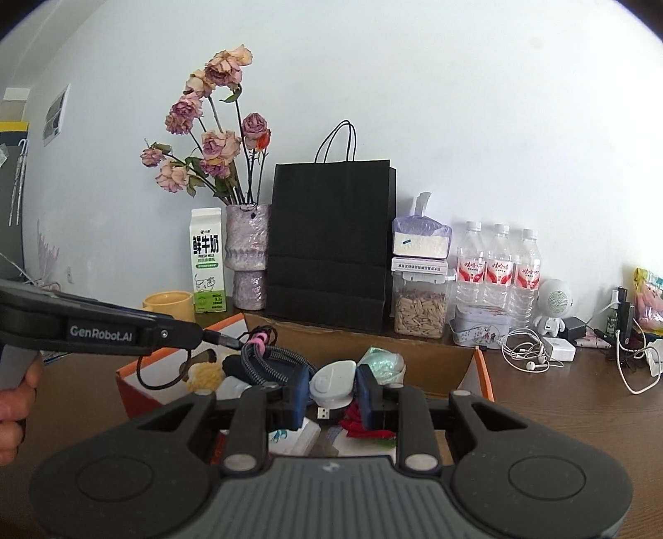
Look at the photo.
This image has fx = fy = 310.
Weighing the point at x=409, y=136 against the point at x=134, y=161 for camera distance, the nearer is the point at x=409, y=136.
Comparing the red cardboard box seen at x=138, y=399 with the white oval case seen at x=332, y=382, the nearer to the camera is the white oval case.
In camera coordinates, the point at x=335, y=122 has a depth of 64.1 cm.
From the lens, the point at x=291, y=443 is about 20.3 cm away.
